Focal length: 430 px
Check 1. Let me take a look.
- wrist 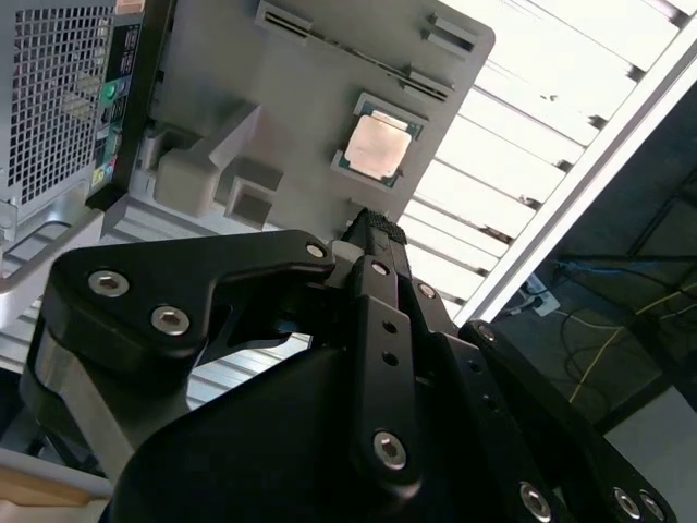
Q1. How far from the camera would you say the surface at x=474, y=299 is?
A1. approx. 17.0 in

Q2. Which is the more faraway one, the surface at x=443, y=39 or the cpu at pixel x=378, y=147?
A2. the cpu at pixel x=378, y=147

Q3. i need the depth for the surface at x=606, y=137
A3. approx. 13.4 in

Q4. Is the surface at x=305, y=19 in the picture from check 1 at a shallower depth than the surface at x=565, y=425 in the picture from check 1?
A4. nope

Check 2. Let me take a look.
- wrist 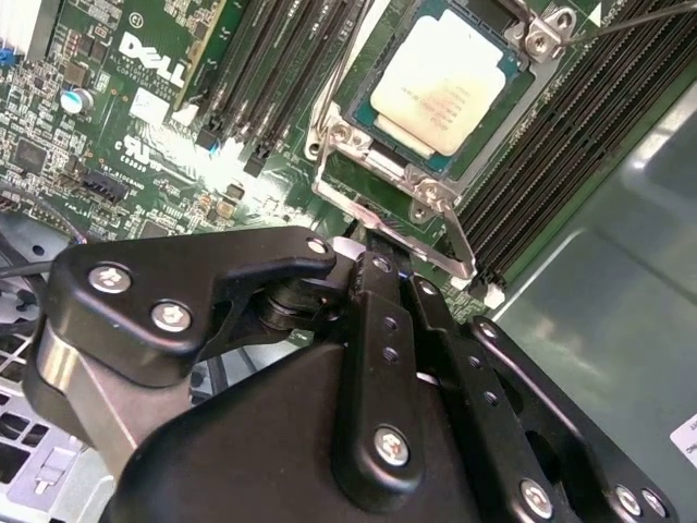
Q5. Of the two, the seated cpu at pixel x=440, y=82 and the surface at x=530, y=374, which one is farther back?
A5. the seated cpu at pixel x=440, y=82

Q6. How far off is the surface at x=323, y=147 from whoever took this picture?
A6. approx. 7.2 in

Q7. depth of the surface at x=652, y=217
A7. approx. 6.6 in

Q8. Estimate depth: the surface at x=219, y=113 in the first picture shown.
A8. approx. 13.4 in

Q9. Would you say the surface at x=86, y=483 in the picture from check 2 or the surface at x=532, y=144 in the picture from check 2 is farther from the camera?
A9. the surface at x=532, y=144 in the picture from check 2

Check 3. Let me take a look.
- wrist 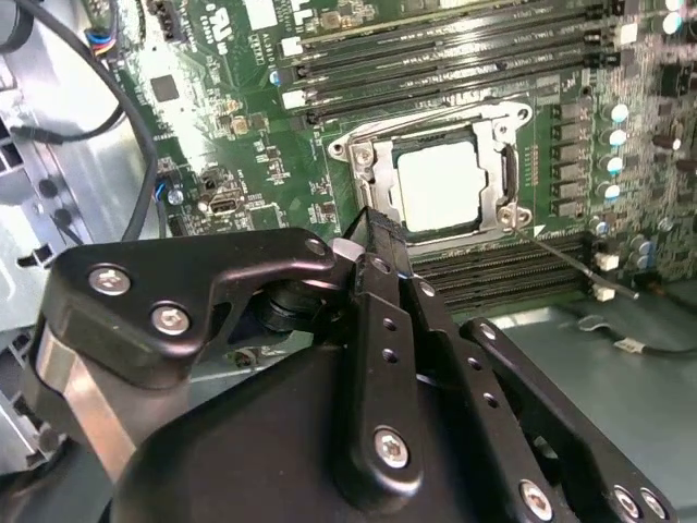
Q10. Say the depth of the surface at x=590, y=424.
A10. approx. 4.0 in

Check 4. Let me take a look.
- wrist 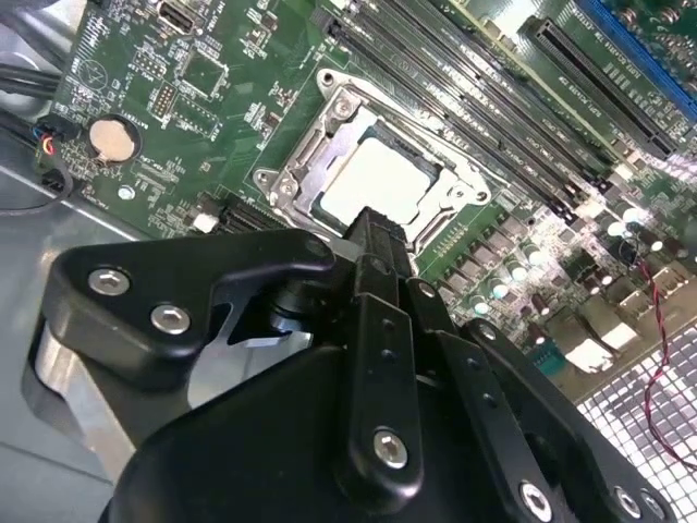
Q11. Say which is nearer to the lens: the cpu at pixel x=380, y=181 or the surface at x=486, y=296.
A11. the cpu at pixel x=380, y=181

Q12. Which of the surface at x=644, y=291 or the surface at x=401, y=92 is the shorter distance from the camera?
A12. the surface at x=401, y=92

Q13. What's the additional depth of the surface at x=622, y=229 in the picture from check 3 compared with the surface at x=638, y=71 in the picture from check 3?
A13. approx. 1.5 in

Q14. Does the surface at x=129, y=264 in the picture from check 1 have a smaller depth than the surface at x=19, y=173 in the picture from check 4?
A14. yep

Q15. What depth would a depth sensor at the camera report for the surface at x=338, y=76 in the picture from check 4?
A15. approx. 7.4 in

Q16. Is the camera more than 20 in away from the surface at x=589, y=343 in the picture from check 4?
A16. nope

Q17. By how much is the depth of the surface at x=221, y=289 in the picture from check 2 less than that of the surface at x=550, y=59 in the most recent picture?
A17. 3.9 in

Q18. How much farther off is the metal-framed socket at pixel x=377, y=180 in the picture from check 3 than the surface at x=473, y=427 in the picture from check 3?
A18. approx. 5.6 in

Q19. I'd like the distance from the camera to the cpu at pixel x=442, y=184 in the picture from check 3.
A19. approx. 8.7 in

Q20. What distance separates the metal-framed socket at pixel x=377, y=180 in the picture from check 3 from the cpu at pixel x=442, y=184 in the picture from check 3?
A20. approx. 1.3 in

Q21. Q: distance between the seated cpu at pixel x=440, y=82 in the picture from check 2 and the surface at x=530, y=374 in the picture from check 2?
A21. approx. 4.5 in

